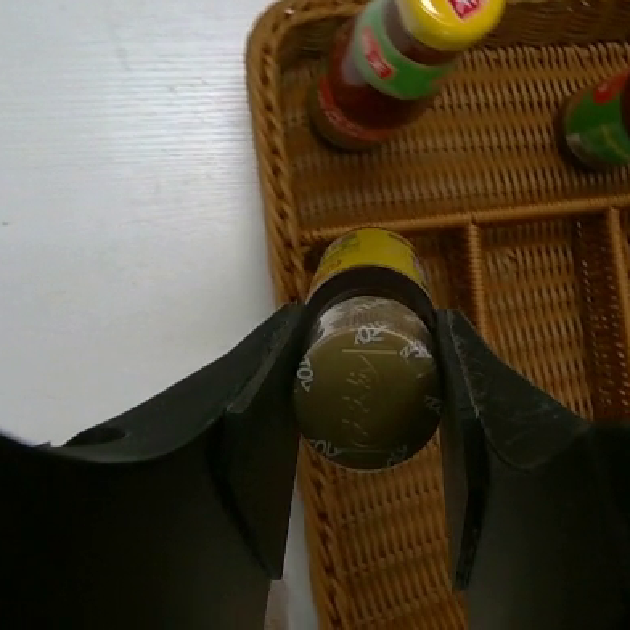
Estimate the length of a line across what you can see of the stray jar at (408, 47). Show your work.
Real size ≈ 3.8 cm
Edges: (365, 8), (441, 77)
Size in the image = sqrt((441 - 365)^2 + (77 - 8)^2) = 103 px
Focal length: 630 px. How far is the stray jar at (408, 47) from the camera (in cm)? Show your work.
Depth = focal length * real size / size in the image = 630 * 3.8 / 103 = 23.2 cm
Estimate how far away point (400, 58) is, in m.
0.22
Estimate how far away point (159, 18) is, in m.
0.36
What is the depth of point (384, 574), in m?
0.37
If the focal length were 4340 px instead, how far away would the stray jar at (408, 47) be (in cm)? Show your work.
Depth = focal length * real size / size in the image = 4340 * 3.8 / 103 = 160.1 cm
